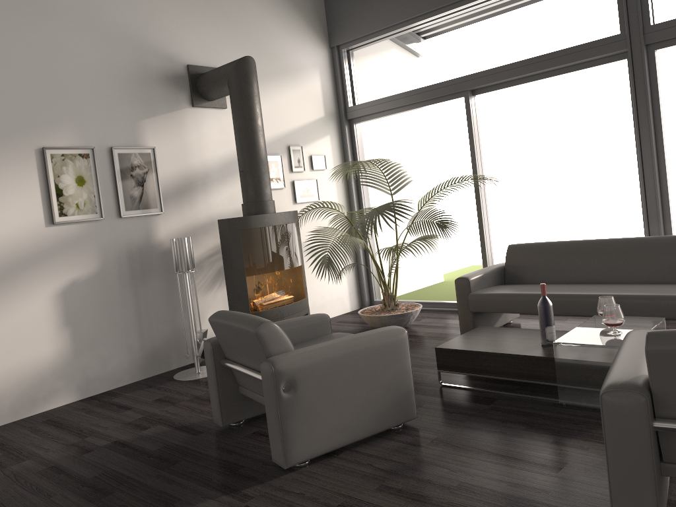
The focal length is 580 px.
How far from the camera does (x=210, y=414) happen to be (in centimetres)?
374

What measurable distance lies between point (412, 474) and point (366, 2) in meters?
5.22

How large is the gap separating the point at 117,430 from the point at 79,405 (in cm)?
85

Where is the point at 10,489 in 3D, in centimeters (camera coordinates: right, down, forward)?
(-166, 131, 296)

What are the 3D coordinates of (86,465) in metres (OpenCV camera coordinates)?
(-1.36, 1.27, 3.15)

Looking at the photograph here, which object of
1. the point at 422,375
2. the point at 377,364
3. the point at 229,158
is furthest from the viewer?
the point at 229,158

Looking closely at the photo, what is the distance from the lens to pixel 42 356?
4.27 meters

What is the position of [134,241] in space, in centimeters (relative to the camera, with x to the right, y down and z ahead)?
(-169, 9, 486)

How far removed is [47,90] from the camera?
441 centimetres

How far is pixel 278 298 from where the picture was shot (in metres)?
5.26

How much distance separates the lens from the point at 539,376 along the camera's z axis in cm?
332

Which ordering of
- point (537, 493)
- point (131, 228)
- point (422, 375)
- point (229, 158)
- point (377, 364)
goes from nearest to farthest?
point (537, 493)
point (377, 364)
point (422, 375)
point (131, 228)
point (229, 158)

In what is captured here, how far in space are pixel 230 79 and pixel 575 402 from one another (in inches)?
144

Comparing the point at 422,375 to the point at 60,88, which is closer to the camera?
the point at 422,375

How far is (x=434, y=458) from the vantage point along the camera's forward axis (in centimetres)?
274

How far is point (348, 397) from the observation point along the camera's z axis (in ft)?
9.60

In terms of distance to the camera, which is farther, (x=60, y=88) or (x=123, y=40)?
(x=123, y=40)

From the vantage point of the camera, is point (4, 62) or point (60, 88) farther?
point (60, 88)

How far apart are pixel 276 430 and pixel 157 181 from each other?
2.95 metres

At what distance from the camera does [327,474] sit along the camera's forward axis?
271 cm

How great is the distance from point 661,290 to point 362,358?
221 centimetres

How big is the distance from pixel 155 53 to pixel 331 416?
3.68m

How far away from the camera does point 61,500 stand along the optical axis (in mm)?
2772
